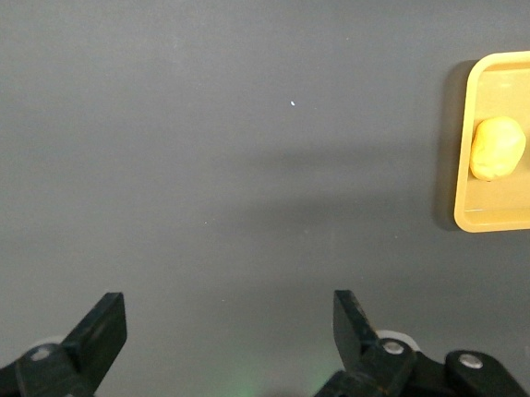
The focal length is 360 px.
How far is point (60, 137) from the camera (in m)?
0.516
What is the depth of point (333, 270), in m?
0.587
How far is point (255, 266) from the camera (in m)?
0.580
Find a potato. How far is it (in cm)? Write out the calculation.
Pixel: (496, 148)
Opposite edges: (487, 181), (507, 116)
Size in pixels = √((507 - 487)² + (181 - 116)²) = 68 px
True size ≈ 9.3 cm
Depth = focal length × true size / size in pixels = 360 × 9.3 / 68 = 49.2 cm
